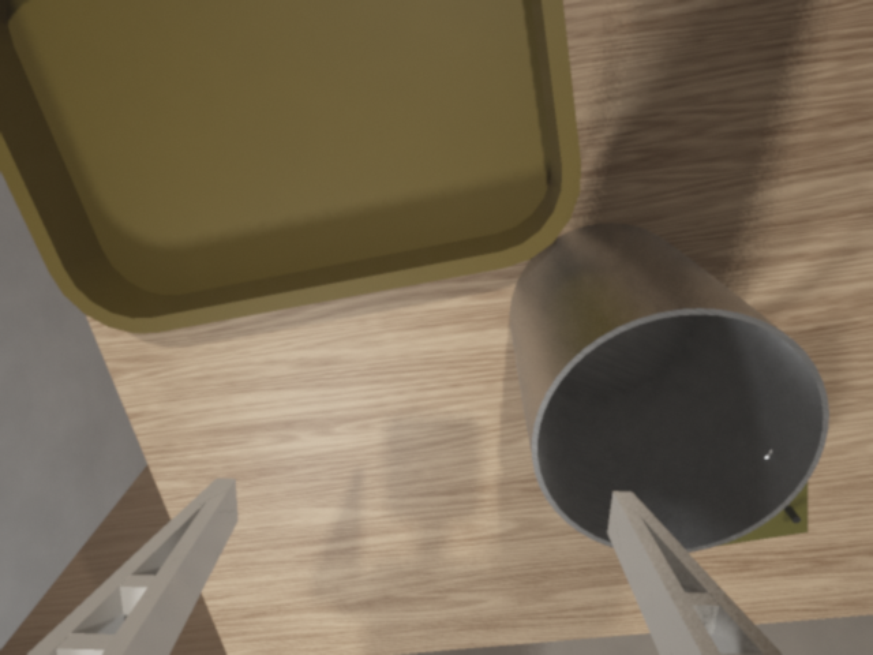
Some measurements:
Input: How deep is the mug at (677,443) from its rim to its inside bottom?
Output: 4.5 in
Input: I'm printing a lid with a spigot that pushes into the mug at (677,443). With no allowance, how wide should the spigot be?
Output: 3.7 in
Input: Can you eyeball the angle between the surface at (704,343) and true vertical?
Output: 1 degree
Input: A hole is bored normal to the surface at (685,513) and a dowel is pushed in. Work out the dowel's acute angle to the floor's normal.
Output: 90 degrees
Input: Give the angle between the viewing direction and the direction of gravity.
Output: 23 degrees
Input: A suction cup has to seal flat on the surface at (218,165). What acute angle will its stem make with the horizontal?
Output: 90 degrees
